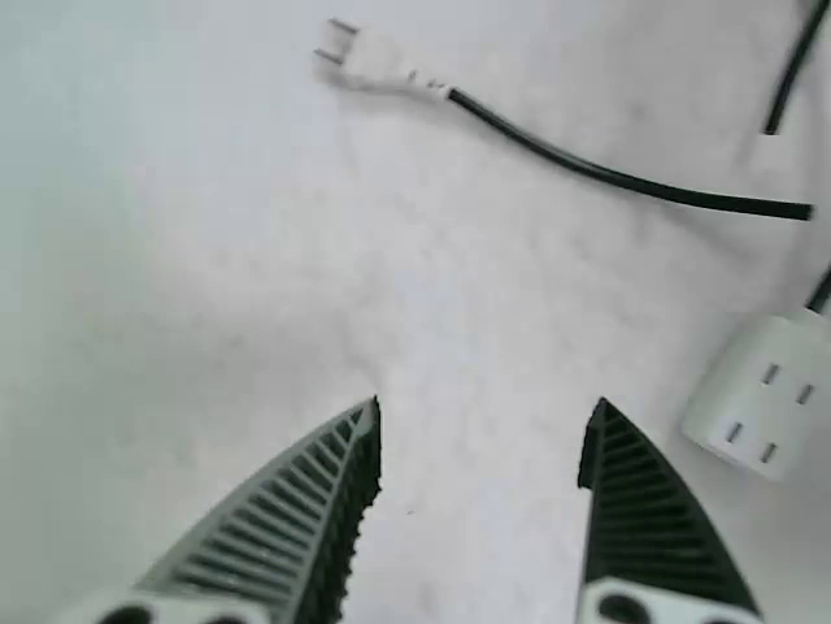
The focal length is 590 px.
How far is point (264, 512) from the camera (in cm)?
9.6
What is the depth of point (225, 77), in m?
0.204
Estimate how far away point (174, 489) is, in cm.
22.7
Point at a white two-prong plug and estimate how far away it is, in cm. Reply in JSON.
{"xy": [365, 57], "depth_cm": 19.7}
